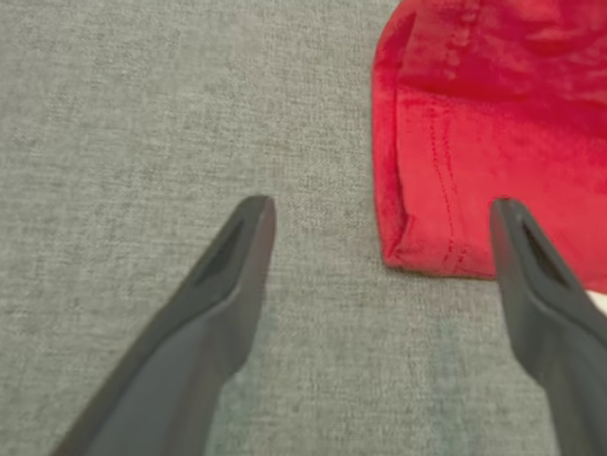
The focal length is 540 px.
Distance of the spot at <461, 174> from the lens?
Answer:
Approx. 6 in.
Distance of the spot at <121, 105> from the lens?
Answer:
Approx. 6 in.
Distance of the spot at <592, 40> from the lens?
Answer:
Approx. 6 in.
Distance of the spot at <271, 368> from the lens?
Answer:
Approx. 5 in.
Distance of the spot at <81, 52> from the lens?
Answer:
Approx. 7 in.
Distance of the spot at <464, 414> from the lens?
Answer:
Approx. 5 in.
